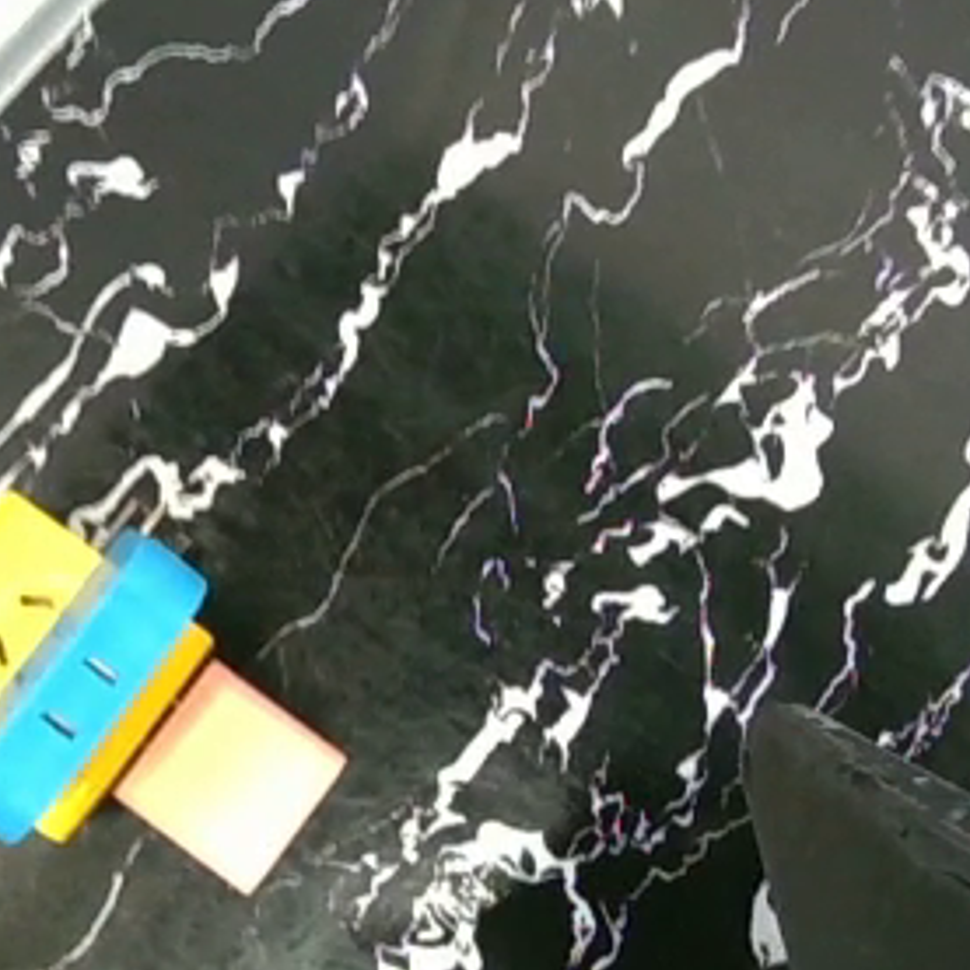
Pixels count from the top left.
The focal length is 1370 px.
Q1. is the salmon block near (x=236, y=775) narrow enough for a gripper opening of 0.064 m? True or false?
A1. true

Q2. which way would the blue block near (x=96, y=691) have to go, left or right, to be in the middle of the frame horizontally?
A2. right

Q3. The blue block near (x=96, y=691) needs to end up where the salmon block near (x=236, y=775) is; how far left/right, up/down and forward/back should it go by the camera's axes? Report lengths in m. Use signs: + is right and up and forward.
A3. 0.018, -0.029, 0.079

